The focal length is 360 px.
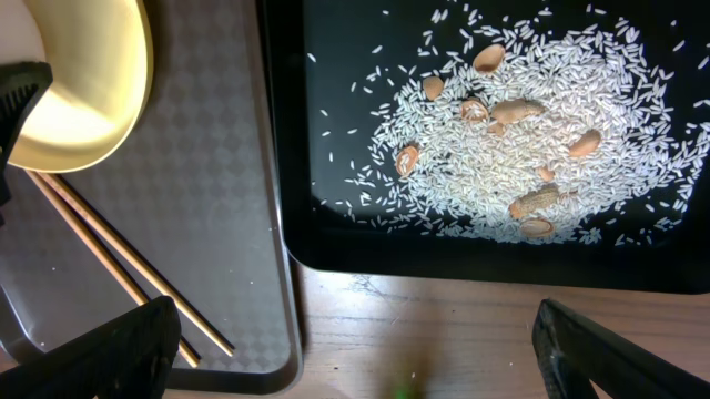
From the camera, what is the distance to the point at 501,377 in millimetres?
307

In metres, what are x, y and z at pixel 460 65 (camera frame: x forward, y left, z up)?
(0.216, -0.066, 0.079)

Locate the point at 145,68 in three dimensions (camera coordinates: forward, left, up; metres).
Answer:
(0.232, 0.134, 0.084)

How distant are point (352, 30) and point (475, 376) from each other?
0.293m

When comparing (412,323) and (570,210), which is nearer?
(570,210)

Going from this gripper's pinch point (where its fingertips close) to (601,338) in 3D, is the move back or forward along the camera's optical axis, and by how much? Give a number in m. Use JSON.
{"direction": "back", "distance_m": 0.025}

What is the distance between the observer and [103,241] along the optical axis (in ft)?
0.977

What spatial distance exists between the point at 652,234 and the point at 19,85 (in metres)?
0.405

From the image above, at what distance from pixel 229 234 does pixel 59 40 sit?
17.3cm

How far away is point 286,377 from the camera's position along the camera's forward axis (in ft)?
1.062

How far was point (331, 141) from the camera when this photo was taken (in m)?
0.244

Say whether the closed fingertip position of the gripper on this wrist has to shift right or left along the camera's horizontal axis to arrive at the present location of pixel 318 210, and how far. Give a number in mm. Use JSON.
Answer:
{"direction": "left", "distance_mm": 24}

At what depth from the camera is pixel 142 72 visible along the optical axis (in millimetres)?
236

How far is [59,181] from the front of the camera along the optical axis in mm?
280

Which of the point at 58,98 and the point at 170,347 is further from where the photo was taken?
the point at 58,98

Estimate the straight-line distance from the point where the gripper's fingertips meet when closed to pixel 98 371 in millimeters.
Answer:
56

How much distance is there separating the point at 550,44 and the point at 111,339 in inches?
9.48

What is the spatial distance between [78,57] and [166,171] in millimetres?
93

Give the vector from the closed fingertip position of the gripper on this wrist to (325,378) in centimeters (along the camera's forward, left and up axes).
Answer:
(23.7, 2.4, -13.3)

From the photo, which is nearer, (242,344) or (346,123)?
(346,123)

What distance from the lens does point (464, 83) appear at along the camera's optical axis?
0.719ft

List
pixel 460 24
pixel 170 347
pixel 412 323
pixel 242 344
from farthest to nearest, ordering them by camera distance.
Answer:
pixel 242 344, pixel 412 323, pixel 460 24, pixel 170 347

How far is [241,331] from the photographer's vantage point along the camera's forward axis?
0.319 meters

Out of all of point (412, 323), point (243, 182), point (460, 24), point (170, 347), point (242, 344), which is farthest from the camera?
point (242, 344)

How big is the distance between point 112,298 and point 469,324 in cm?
31.3

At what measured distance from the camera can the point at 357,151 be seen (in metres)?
0.244

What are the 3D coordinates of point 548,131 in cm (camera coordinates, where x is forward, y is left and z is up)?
(22.1, -12.2, 4.1)
